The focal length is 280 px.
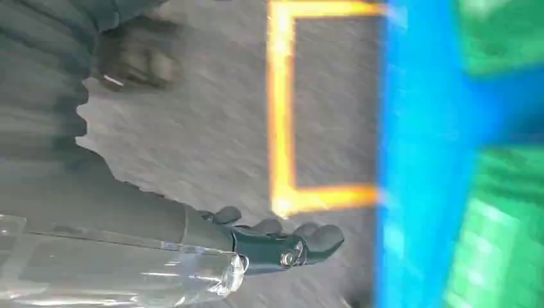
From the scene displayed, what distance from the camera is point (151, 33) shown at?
2.362ft

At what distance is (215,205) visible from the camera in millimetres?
806

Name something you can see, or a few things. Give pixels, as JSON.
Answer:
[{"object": "yellow tape", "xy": [283, 109]}]

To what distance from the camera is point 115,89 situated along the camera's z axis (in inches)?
27.78

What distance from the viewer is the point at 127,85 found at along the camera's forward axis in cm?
71.7
